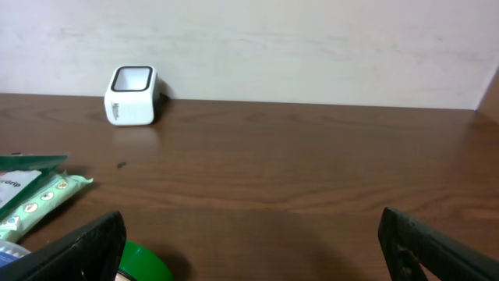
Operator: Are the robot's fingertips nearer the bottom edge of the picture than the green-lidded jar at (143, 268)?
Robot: no
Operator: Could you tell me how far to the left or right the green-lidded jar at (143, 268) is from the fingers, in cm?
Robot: left: 7.9
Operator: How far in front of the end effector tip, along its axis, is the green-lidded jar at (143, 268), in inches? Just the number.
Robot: 2.4
